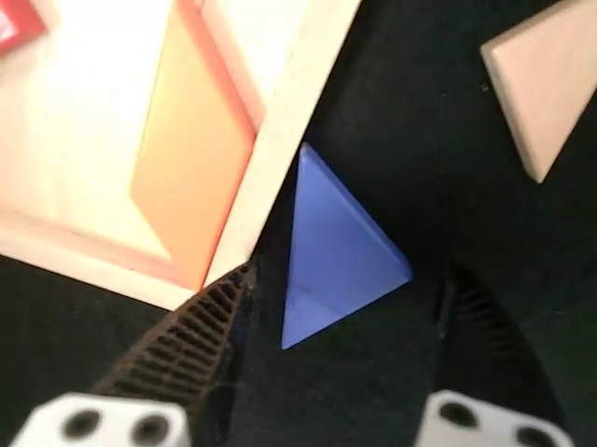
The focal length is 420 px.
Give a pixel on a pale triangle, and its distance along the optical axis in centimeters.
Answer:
[542,84], 9.7 centimeters

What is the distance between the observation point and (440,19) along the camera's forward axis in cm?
9.4

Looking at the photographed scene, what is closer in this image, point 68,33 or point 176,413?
point 176,413

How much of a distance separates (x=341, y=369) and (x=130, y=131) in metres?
0.104

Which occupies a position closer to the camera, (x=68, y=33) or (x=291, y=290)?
(x=68, y=33)

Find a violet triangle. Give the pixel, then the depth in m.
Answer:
(332,248), 0.121 m

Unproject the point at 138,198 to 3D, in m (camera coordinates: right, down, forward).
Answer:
(-0.042, -0.005, 0.114)

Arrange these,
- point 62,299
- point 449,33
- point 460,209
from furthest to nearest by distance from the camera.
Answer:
point 62,299
point 460,209
point 449,33

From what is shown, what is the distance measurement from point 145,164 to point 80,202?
0.081ft

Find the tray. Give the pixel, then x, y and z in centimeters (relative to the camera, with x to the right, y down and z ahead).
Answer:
(298, 121), at (0.1, -2.3, 10.2)

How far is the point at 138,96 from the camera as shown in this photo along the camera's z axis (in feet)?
0.339

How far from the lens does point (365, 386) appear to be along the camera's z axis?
0.154 m

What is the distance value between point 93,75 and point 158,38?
19 mm

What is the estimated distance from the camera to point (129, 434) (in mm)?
72

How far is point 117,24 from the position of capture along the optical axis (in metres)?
0.096

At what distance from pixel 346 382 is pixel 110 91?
121mm

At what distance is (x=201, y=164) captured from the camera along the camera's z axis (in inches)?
4.26

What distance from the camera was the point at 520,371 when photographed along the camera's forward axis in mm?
86

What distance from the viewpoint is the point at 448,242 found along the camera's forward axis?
122 mm

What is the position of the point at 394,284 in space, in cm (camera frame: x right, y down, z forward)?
(3.0, 2.0, 12.5)
